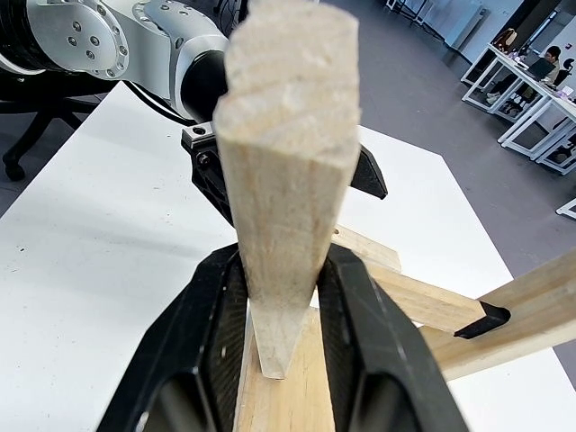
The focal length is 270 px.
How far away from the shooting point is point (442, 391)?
0.161ft

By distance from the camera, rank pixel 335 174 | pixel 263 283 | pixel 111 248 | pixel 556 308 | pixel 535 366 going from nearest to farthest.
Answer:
pixel 335 174 < pixel 263 283 < pixel 556 308 < pixel 111 248 < pixel 535 366

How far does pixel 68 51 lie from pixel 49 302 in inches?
7.45

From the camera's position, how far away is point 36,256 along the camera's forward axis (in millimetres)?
233

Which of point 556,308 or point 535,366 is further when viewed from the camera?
point 535,366

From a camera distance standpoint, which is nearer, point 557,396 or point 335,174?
point 335,174

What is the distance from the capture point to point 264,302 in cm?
9.6

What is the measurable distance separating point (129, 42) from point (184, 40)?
0.044 metres

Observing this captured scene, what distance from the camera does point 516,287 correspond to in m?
0.151

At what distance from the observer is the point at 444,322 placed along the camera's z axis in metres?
0.158

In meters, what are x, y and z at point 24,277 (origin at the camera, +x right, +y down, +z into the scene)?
(-0.211, 0.036, 0.221)

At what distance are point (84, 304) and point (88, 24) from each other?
20.5cm

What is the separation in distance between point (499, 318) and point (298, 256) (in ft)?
0.465

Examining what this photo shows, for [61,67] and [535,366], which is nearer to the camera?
[61,67]

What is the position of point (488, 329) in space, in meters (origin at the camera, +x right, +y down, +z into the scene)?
(0.114, 0.054, 0.154)

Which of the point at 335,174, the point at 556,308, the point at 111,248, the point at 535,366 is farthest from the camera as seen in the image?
the point at 535,366

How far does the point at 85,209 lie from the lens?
0.901ft

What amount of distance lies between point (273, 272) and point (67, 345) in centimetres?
21.5

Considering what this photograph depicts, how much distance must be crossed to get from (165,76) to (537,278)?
0.872 feet

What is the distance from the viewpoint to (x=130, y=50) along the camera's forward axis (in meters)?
0.196

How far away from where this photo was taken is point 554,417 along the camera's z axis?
0.306 meters

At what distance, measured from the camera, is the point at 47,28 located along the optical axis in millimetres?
181

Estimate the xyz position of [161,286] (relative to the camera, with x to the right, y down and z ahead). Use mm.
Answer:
(-113, 49, 253)
